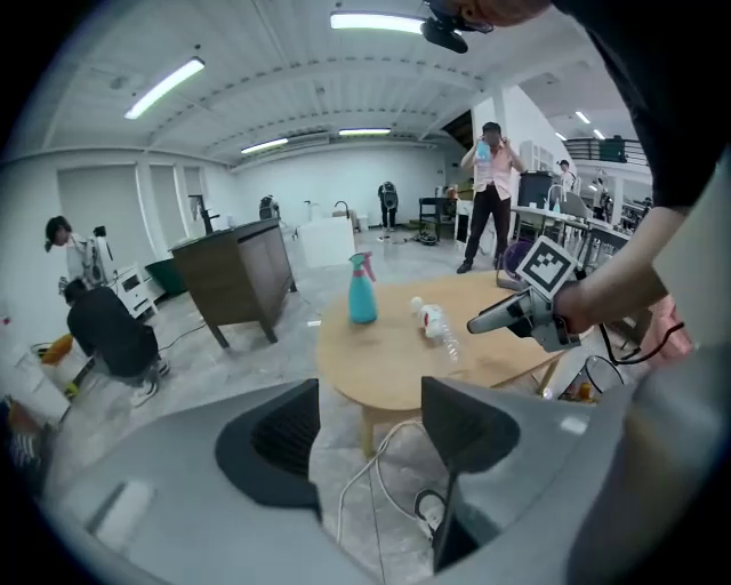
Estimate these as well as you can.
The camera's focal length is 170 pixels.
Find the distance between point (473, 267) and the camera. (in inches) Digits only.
77.9
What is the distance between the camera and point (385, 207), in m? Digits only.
4.410
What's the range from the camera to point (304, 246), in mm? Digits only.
2204
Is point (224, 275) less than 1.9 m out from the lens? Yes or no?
yes
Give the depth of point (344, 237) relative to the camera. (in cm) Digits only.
221.9
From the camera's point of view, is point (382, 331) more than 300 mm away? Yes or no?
yes
